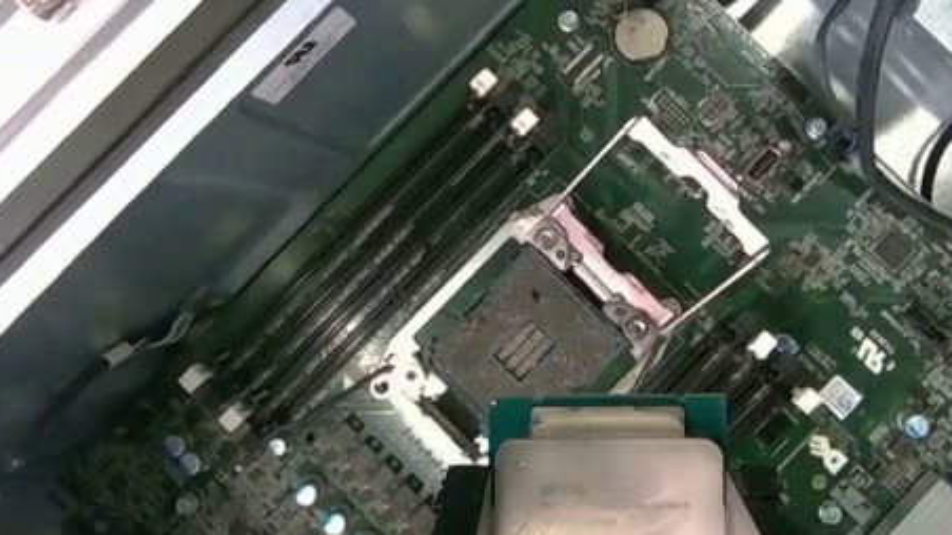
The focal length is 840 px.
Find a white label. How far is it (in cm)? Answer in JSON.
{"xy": [310, 62], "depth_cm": 21.1}
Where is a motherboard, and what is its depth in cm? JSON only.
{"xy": [624, 209], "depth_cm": 31.2}
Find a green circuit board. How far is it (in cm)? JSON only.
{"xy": [887, 348], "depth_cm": 30.6}
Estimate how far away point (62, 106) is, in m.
0.342
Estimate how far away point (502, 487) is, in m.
0.153
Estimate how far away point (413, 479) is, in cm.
30.4
